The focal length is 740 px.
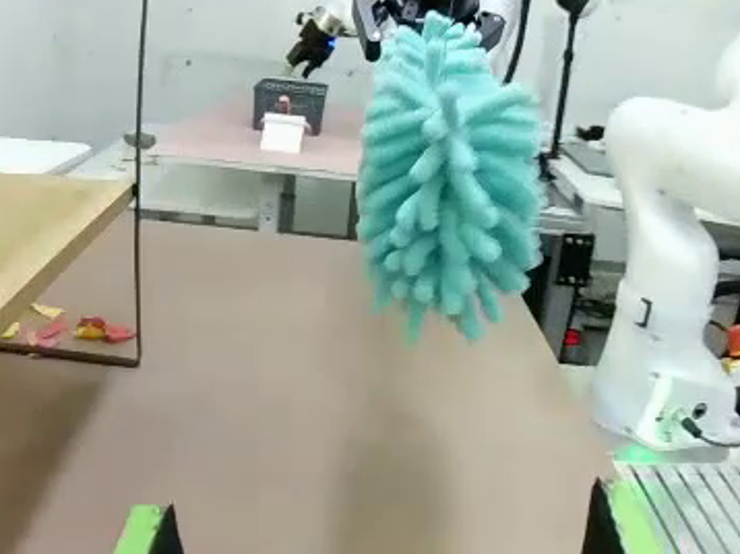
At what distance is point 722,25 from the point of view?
3085mm

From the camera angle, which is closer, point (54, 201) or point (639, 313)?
point (54, 201)

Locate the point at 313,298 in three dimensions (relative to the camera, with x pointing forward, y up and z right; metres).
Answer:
(0.794, -0.023, -0.061)

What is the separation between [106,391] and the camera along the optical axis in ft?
1.854

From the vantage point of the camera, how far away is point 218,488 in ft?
1.552

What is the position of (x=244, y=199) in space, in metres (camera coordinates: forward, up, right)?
(2.003, 0.213, -0.339)

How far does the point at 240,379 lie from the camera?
2.021ft

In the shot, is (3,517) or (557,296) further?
(557,296)

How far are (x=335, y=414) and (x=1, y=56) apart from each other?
2575mm

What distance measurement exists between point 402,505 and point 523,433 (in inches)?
5.90

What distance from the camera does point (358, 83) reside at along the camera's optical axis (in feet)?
9.858

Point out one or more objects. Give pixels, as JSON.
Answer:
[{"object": "duster", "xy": [445, 178]}]

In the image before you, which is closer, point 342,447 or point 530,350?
point 342,447

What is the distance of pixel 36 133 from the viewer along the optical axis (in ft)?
9.692

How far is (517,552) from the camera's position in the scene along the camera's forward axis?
44.5cm

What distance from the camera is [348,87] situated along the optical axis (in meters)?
3.017

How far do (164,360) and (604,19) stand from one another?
2.982 m

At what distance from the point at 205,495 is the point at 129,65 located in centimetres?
304.7
